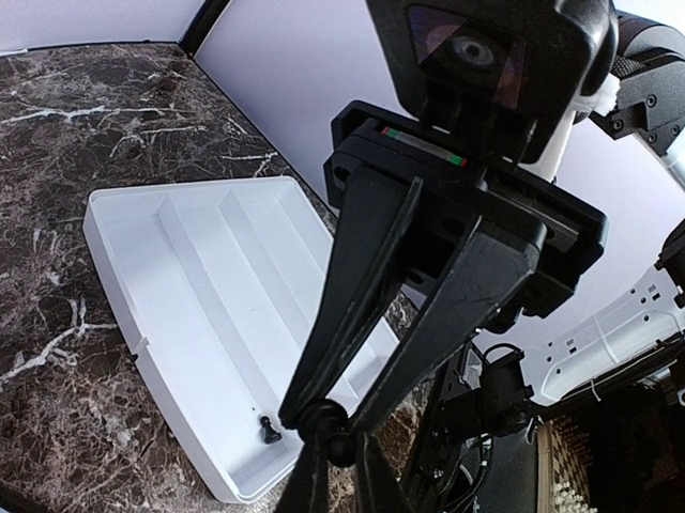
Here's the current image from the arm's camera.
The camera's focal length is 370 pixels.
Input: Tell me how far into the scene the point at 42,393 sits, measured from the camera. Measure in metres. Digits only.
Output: 0.189
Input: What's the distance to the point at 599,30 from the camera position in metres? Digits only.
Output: 0.032
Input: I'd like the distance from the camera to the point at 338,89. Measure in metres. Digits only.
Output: 0.547
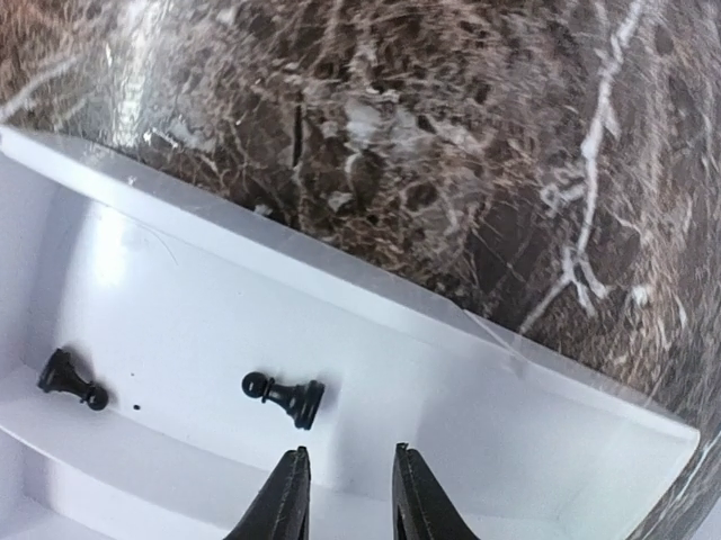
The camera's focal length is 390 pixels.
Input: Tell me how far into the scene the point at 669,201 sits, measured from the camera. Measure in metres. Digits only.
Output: 0.127
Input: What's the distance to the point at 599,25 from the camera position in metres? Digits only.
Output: 0.106
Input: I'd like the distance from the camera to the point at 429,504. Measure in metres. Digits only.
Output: 0.066
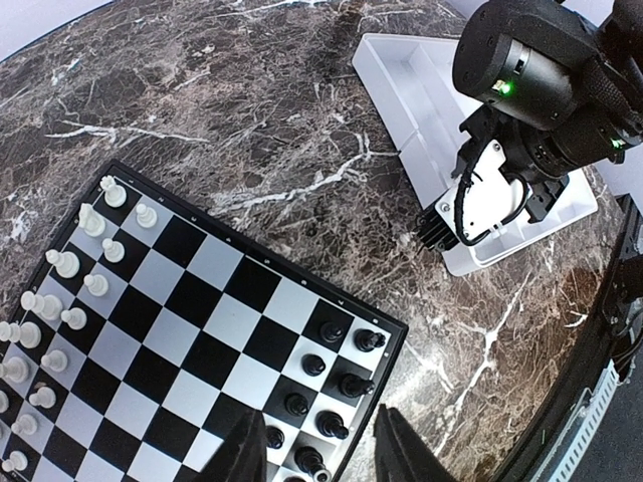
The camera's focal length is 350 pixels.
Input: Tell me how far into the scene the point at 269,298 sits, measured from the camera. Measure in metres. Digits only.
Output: 0.248
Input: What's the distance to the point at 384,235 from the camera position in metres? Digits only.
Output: 0.304
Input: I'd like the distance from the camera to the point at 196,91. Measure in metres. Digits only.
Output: 0.305
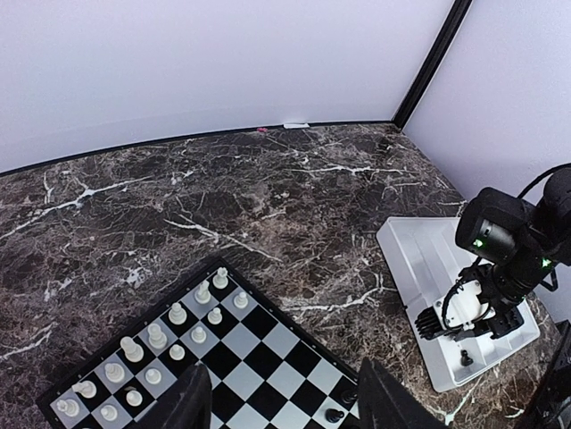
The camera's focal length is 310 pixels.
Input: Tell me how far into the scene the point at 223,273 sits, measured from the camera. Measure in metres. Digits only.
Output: 0.329
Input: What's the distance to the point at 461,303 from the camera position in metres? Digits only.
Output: 0.305
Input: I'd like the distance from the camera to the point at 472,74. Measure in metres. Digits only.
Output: 0.613
